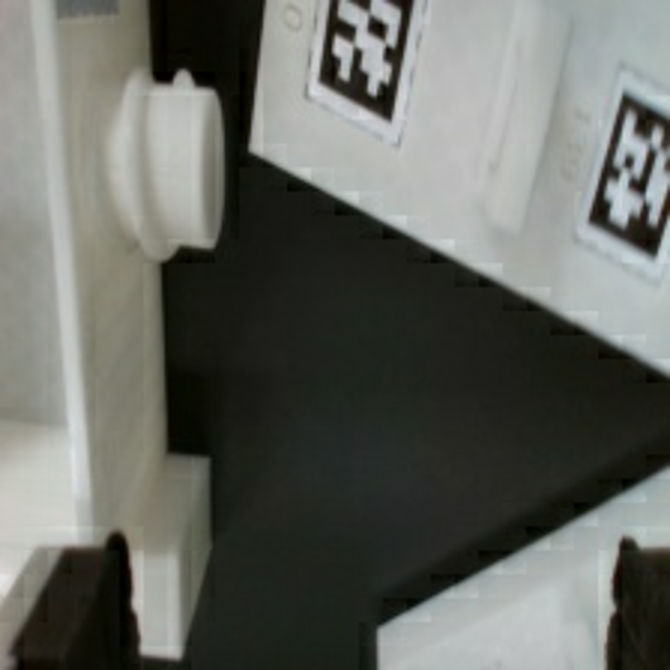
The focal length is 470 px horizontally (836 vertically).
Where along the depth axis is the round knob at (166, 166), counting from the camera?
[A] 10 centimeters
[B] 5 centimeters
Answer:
[A] 10 centimeters
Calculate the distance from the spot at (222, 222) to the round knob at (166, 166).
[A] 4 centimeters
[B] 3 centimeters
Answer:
[A] 4 centimeters
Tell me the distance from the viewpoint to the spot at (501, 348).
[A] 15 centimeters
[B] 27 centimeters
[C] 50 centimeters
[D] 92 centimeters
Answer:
[A] 15 centimeters
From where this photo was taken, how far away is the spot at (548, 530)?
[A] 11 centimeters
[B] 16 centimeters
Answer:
[B] 16 centimeters
